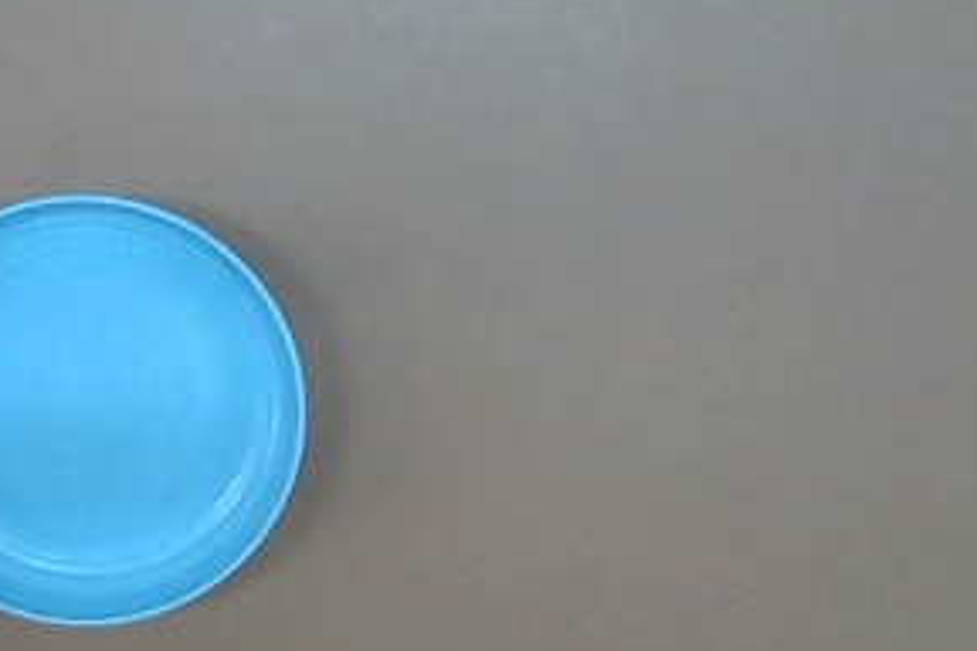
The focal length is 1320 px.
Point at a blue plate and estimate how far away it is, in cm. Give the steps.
Pixel: (79, 408)
Edges: (83, 198), (83, 622)
Span in pixels = 622 - 198 = 424 px
Actual span ≈ 19.5 cm
Depth = focal length × actual span / span in pixels = 1320 × 19.5 / 424 = 60.7 cm
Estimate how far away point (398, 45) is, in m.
0.59
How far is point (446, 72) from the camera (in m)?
0.60
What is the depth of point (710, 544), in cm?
63.0
